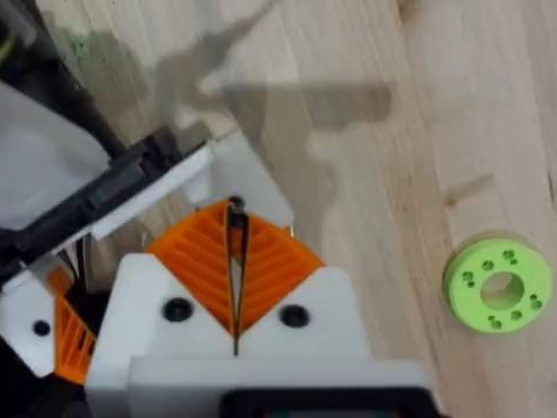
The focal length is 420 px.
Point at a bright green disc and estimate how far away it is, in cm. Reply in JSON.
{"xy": [498, 289], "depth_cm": 39.9}
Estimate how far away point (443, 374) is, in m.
0.428
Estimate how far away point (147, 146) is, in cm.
19.7
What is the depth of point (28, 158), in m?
0.163
